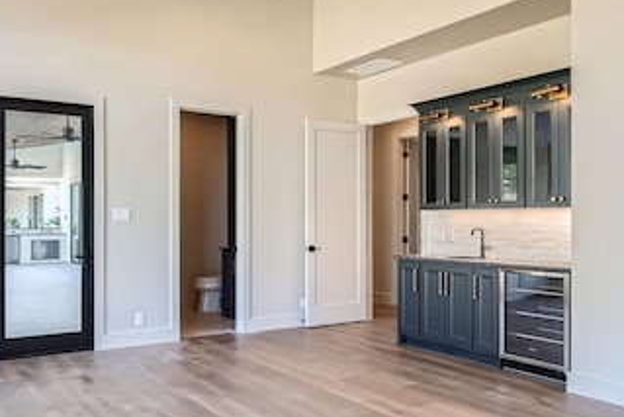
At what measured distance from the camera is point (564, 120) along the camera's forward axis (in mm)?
5011

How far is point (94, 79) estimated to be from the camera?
5.44 meters

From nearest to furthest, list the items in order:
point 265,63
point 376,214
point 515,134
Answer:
point 515,134
point 265,63
point 376,214

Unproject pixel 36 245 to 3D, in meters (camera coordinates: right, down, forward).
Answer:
(-2.59, 0.35, 5.10)

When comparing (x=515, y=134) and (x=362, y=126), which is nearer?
(x=515, y=134)

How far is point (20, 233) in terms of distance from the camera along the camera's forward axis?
5.01m

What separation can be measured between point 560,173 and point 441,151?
1.35 metres

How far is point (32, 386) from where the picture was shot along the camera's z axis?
418 centimetres

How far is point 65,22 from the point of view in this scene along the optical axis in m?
5.27

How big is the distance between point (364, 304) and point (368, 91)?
2677 millimetres

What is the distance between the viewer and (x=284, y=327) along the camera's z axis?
22.1 ft

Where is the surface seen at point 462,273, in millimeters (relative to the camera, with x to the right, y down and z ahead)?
(1352, 602, 5560)

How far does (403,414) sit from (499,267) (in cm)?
187

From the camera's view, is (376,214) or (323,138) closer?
(323,138)

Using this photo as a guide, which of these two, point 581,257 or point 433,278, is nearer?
point 581,257

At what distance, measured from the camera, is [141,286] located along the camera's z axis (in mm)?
5707

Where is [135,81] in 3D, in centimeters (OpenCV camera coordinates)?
(-180, -129, 569)

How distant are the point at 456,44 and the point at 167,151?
10.3 feet

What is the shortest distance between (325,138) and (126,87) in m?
2.53

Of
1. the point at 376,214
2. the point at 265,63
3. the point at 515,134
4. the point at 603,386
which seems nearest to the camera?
the point at 603,386

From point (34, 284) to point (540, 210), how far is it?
480cm

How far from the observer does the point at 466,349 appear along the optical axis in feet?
18.1

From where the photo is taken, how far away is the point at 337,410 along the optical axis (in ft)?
12.9
